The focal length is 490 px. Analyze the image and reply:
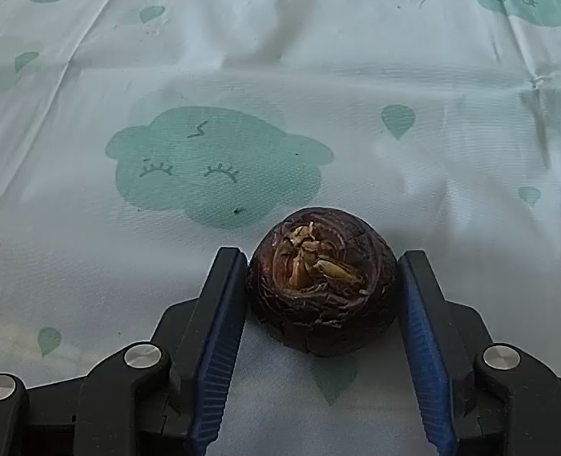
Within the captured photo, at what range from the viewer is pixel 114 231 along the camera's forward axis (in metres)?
0.14

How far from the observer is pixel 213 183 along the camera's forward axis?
149 mm

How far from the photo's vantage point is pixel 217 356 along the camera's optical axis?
93 mm

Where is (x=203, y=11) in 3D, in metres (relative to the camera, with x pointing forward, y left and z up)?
(0.192, 0.034, 0.090)

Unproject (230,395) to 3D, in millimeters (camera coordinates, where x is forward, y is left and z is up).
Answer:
(118, 13, -42)

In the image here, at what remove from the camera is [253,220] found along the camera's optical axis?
0.14m

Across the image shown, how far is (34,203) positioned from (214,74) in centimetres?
7.9

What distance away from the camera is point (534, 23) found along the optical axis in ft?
0.60

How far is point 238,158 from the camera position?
0.15 meters

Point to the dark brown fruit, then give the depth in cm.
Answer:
[323,285], 11.0 cm

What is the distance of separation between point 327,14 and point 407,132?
0.07 meters

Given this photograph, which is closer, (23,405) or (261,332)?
(23,405)

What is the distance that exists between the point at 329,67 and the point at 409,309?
0.10m

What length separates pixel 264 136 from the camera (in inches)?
6.17

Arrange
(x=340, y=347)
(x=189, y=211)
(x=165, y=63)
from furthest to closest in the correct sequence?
(x=165, y=63)
(x=189, y=211)
(x=340, y=347)

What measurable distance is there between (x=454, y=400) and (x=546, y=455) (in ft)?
0.07

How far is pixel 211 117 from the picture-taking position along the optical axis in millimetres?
162

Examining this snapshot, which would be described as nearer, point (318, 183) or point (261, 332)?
point (261, 332)
